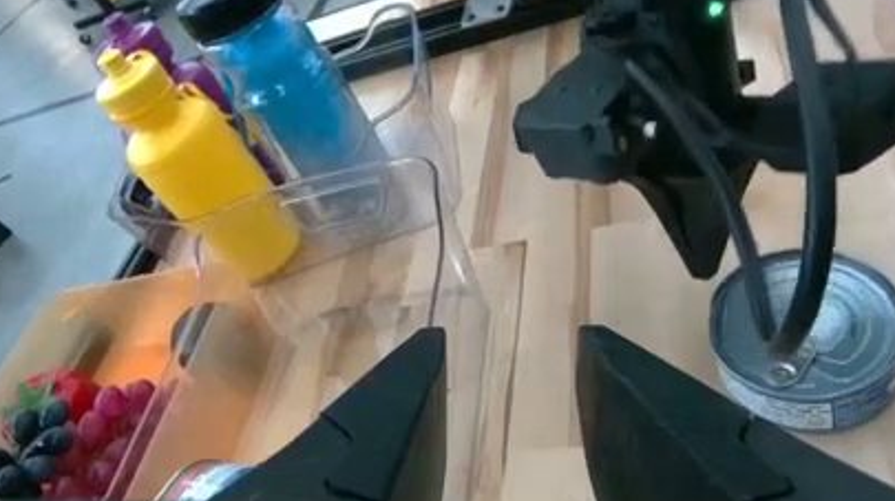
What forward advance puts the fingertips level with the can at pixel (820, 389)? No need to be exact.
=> About 17cm along the axis.
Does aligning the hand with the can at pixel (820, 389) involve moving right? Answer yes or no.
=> yes
